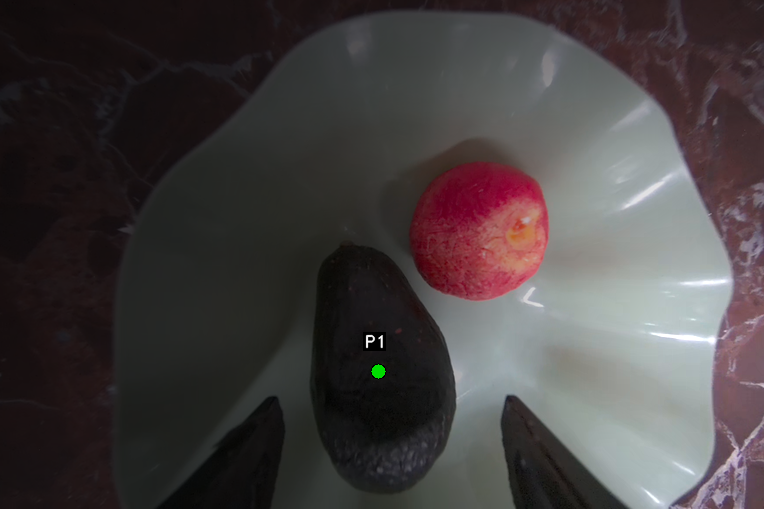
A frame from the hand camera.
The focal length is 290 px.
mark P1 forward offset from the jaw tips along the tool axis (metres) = 0.01
